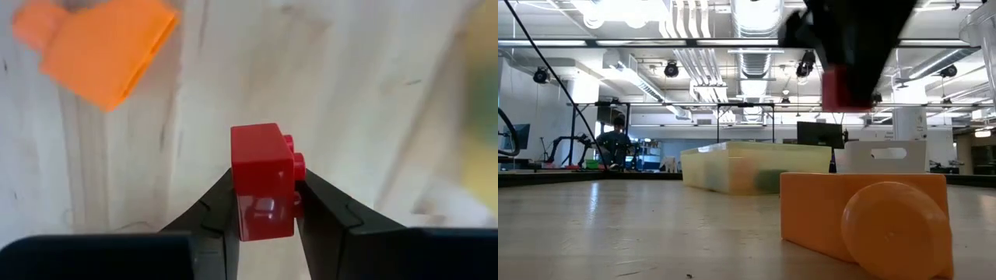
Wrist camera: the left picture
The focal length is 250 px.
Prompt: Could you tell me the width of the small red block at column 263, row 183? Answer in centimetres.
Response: around 2 cm

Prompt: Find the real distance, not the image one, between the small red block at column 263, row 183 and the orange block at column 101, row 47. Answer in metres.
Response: around 0.10 m

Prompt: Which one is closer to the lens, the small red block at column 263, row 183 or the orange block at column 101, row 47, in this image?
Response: the small red block

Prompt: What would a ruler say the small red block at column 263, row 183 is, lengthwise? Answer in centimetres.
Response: around 4 cm

